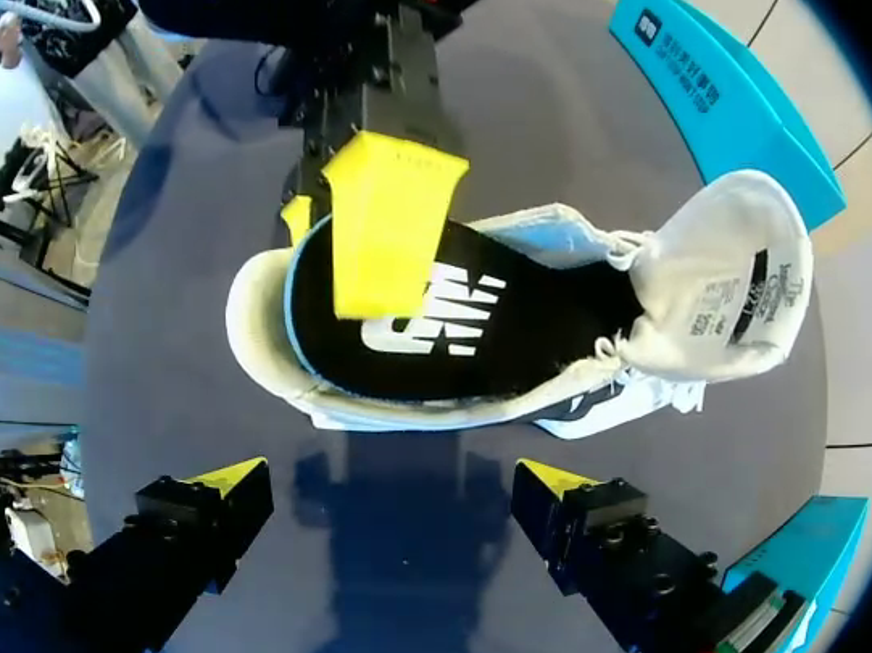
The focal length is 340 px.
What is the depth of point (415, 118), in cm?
6.0
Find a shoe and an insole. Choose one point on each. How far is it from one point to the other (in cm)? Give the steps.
Shoe: pixel (561, 324), depth ≈ 11.6 cm
Insole: pixel (508, 320), depth ≈ 11.2 cm
Gap in the image plane ≈ 2.4 cm
Depth gap = 11.6 − 11.2 = 0.4 cm
Total distance = √(gap in the image plane² + depth gap²) = √(2.4² + 0.4²) = 2.4 cm
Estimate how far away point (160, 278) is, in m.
0.231
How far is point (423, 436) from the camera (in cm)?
20.1
